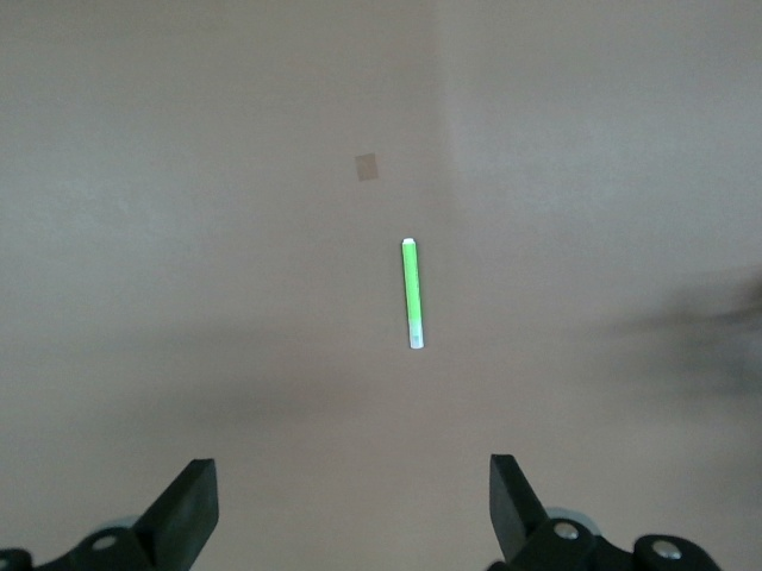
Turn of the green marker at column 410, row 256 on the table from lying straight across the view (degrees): 85°
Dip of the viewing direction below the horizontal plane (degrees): 84°
